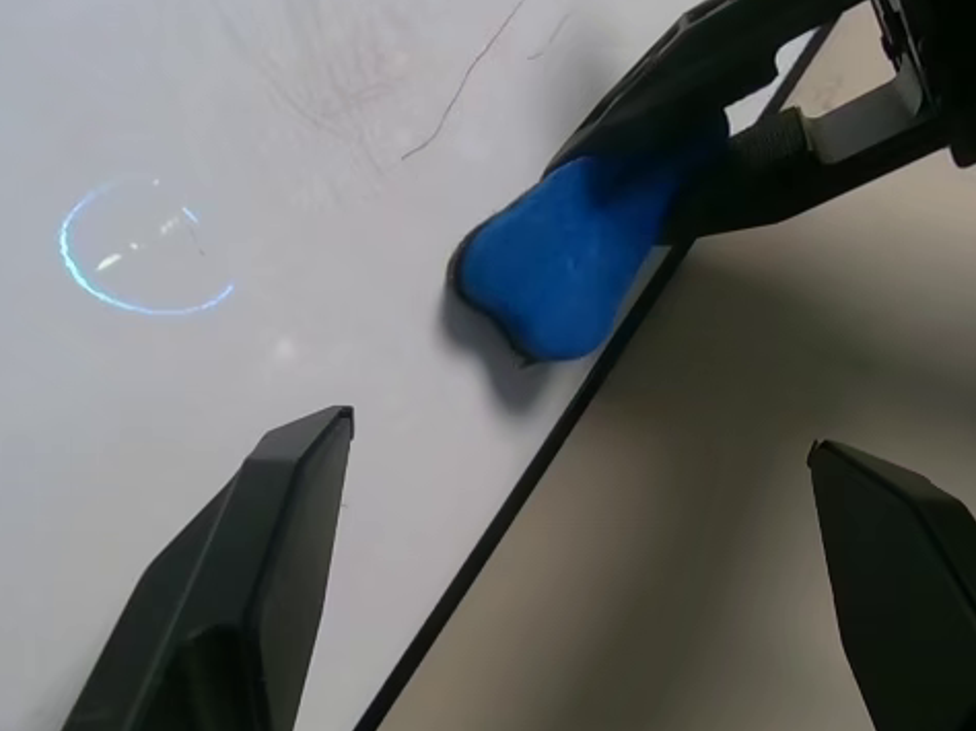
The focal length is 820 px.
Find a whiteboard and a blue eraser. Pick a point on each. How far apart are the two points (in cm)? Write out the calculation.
Whiteboard: at (178, 161), depth ≈ 17.2 cm
Blue eraser: at (548, 266), depth ≈ 19.6 cm
Difference across the image ≈ 8.2 cm
Depth difference = 19.6 - 17.2 = 2.4 cm
Total distance = sqrt(difference across the image^2 + depth difference^2) = sqrt(8.2^2 + 2.4^2) = 8.5 cm
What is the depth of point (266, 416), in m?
0.18
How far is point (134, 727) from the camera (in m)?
0.07
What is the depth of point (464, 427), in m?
0.21
